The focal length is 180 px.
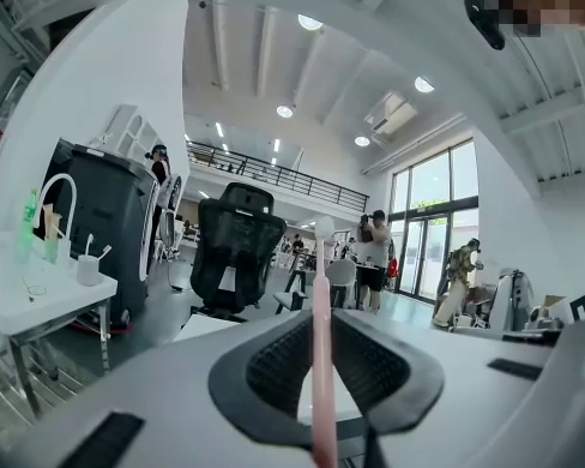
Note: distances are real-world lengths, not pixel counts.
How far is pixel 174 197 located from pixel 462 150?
6072 mm

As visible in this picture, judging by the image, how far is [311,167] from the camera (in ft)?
20.235

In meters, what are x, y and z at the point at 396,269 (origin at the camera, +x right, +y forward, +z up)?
(2.922, 4.588, -1.057)

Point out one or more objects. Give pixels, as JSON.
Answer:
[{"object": "small cup", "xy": [88, 268]}]

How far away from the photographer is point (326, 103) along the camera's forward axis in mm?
4911

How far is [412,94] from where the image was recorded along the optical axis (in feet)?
10.835

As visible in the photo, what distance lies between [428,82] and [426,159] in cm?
462.5

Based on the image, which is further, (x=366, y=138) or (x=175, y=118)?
(x=366, y=138)

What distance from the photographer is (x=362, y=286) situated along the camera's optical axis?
2.532m

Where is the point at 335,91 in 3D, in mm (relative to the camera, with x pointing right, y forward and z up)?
(1151, 4376, 4258)

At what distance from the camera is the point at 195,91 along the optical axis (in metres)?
4.814

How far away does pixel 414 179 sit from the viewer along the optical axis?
4821mm

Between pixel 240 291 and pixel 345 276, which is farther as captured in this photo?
pixel 345 276

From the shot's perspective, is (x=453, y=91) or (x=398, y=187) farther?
(x=398, y=187)

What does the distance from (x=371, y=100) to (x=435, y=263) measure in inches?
194.21

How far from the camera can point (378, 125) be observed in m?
4.034

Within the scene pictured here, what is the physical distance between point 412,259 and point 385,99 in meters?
4.530

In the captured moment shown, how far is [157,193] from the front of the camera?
49.06 inches
